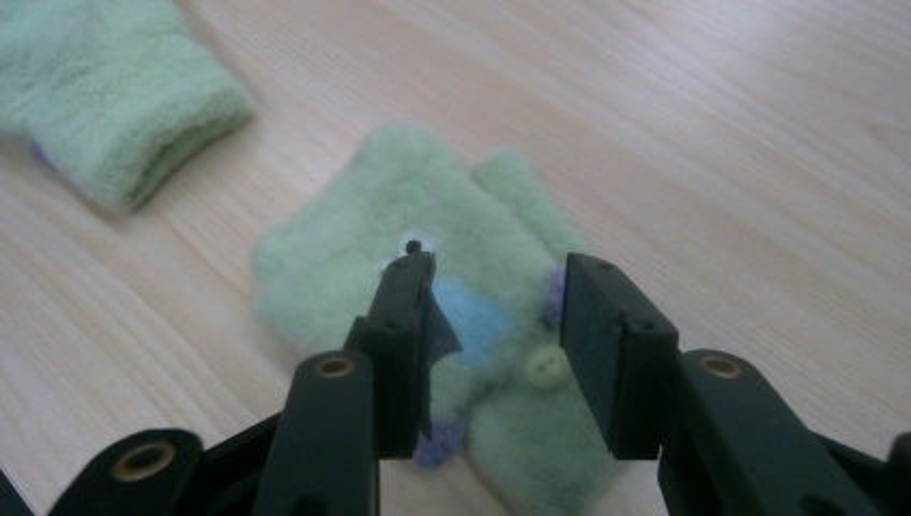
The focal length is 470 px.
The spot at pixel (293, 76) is 0.000 m above the table.
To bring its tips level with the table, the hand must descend 0.029 m.
